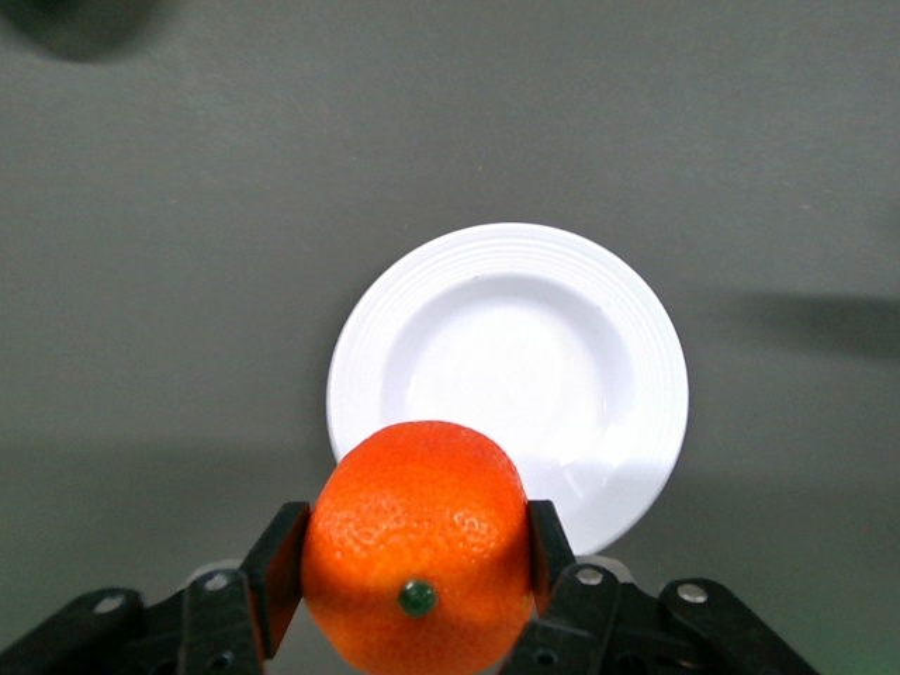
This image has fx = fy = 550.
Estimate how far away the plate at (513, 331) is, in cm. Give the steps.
Actual span ≈ 20.8 cm
Edge pixels: (355, 306), (682, 435)
Apparent span = sqrt((682 - 355)^2 + (435 - 306)^2) = 352 px
Depth = focal length * actual span / apparent span = 550 * 20.8 / 352 = 32.5 cm
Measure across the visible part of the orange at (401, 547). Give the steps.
Actual span ≈ 5.7 cm
Edge pixels: (304, 547), (528, 547)
Apparent span = 528 - 304 = 224 px
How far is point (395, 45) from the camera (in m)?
0.332
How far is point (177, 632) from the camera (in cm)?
10.3
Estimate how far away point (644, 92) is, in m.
0.334
